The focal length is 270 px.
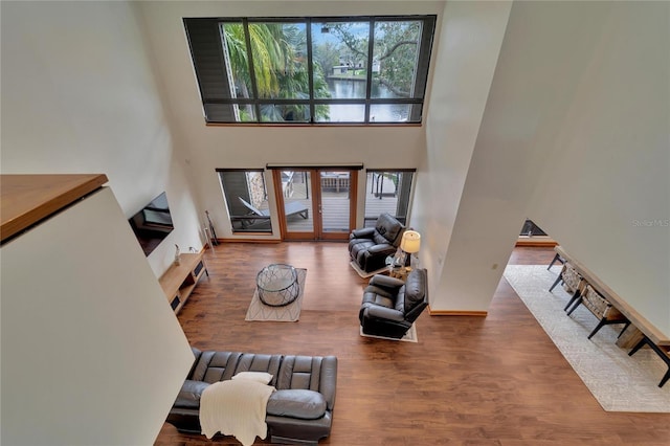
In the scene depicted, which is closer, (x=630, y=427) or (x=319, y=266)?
(x=630, y=427)

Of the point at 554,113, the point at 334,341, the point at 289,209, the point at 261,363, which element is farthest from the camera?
the point at 289,209

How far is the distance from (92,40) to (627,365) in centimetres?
804

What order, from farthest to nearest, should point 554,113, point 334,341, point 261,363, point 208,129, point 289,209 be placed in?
point 289,209
point 208,129
point 334,341
point 261,363
point 554,113

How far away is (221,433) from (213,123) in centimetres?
482

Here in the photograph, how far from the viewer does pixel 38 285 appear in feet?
1.90

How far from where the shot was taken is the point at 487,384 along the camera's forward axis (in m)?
3.50

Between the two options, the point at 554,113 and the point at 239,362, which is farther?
the point at 239,362

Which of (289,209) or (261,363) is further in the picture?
(289,209)

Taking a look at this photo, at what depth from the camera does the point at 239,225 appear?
6348 mm

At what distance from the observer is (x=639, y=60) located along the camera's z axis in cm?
214

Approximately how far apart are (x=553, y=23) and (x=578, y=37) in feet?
0.87

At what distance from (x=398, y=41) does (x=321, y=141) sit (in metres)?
2.11

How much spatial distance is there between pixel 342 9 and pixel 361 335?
5.03m

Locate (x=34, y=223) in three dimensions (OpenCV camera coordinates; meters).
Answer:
(-0.67, 0.00, 0.60)

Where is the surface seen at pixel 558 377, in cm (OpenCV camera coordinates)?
(294, 203, 358)

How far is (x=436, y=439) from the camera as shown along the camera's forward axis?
300cm

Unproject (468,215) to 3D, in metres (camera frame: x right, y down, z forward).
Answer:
(1.70, -0.10, 3.47)

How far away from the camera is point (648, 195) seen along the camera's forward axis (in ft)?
6.69

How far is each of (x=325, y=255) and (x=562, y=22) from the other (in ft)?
15.9

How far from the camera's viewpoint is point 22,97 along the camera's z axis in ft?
8.46

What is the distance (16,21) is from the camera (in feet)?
8.25

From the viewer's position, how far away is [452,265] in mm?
3936
